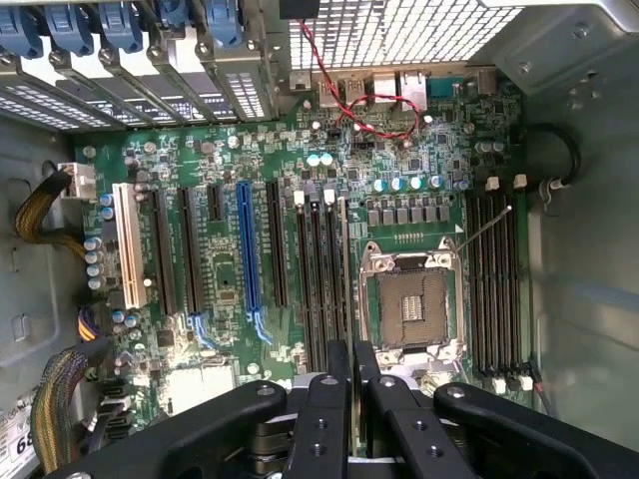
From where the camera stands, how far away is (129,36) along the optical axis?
156 millimetres

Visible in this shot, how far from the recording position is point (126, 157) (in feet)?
0.88

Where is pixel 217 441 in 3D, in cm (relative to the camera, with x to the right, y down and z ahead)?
(-2.3, 4.5, 8.8)

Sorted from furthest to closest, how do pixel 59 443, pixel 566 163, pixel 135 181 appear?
1. pixel 135 181
2. pixel 566 163
3. pixel 59 443

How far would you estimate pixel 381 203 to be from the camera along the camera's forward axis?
0.943 ft

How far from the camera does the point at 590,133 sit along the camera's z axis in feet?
0.75

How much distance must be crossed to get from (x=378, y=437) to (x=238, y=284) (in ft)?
0.67

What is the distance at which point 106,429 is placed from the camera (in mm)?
273

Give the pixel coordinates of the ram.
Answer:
(346, 270)

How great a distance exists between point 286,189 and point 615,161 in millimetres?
199

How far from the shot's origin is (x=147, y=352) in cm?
28.7

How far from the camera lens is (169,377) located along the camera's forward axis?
28.9 cm

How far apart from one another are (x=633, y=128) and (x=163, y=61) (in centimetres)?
23.2

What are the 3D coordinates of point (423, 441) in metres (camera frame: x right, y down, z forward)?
(0.021, 0.040, 0.079)

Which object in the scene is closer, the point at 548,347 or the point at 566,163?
the point at 566,163

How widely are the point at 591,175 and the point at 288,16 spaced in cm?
19.8

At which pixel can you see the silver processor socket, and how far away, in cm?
[411, 299], 29.3 cm

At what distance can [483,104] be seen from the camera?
0.29 metres

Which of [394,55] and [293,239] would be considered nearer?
[394,55]
